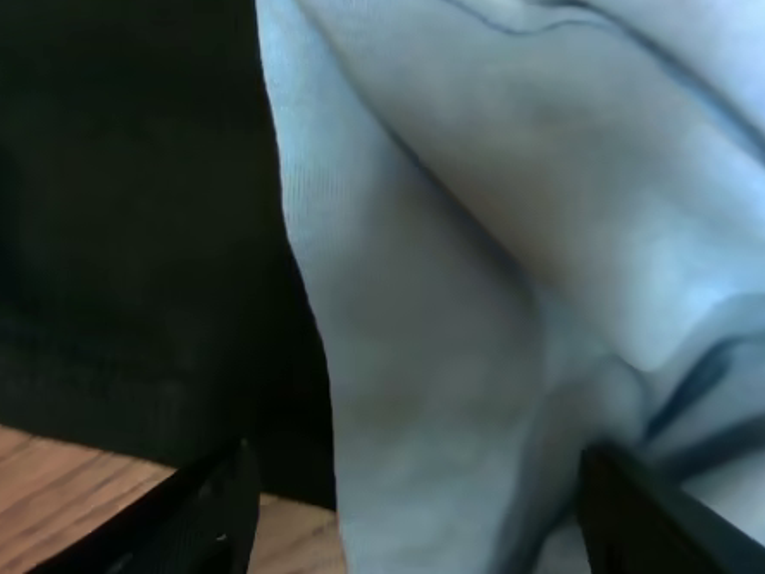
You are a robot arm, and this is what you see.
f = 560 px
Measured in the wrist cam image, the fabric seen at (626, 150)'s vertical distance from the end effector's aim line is 48 millimeters up.
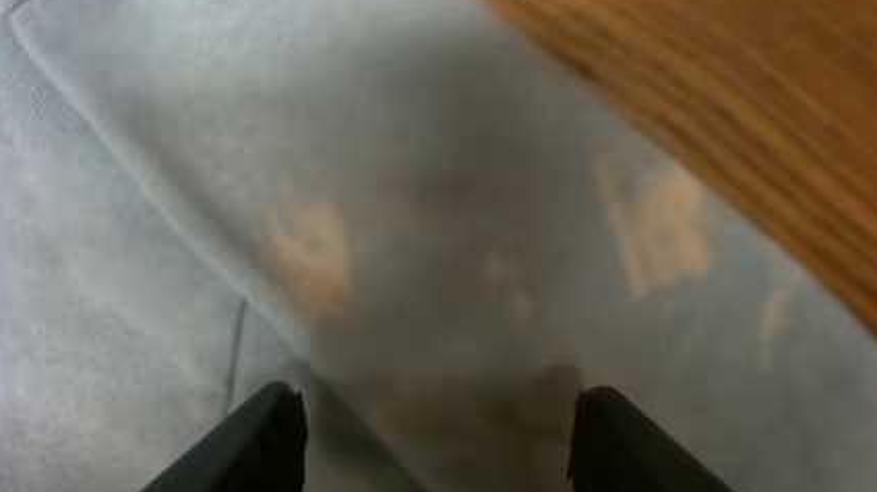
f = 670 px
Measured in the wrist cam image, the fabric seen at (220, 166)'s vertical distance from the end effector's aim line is 28 millimeters up.
